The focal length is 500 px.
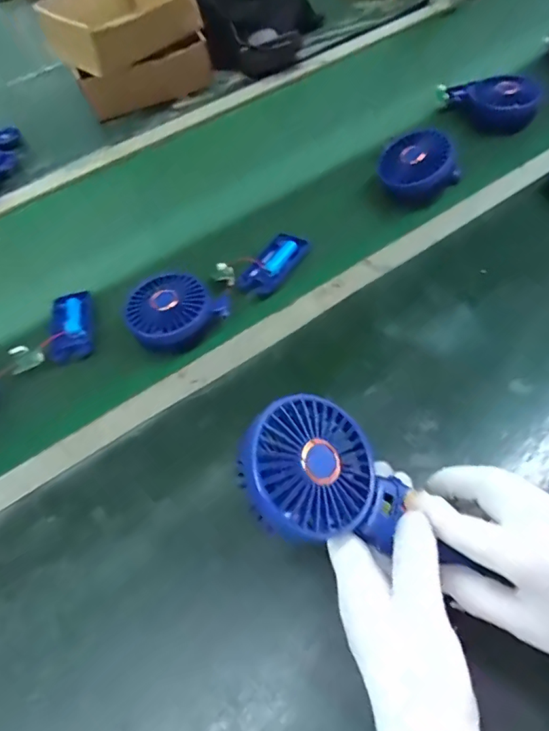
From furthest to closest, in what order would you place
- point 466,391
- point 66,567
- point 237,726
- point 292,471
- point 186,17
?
point 186,17 → point 466,391 → point 66,567 → point 237,726 → point 292,471

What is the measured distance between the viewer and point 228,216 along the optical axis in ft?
2.783

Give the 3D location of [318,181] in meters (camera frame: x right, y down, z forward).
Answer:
(0.062, -0.257, 0.701)

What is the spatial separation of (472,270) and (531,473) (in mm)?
237

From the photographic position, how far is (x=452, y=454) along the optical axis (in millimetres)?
427

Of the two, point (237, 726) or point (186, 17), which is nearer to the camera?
point (237, 726)

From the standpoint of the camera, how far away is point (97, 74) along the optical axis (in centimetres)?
75.7

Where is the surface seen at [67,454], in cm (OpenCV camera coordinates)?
(-19.5, 8.4, 47.2)

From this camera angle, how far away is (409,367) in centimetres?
47.3

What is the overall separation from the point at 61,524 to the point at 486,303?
45.0cm

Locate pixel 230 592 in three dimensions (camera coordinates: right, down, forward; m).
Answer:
(-0.033, 0.173, 0.383)

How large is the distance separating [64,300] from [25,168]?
1.169 feet

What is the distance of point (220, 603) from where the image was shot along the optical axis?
14.92 inches

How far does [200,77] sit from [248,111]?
0.407ft

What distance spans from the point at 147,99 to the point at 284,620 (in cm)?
78.1

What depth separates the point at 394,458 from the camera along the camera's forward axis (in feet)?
1.414

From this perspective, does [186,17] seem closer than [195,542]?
No

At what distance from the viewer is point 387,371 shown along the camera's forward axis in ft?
1.556

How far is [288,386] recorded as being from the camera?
46.9 cm

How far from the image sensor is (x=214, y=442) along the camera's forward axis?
1.452 ft

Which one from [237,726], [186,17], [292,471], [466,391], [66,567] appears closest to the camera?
[292,471]

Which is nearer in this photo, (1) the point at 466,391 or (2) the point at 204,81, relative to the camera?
(1) the point at 466,391

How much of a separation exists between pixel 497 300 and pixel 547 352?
77mm
